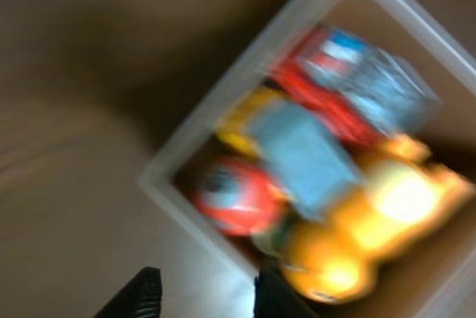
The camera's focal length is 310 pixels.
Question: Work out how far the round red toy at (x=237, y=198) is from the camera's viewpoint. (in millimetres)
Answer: 218 mm

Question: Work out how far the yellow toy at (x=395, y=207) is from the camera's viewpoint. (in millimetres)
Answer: 215 mm

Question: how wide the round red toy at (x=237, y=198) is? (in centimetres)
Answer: 6.0 cm

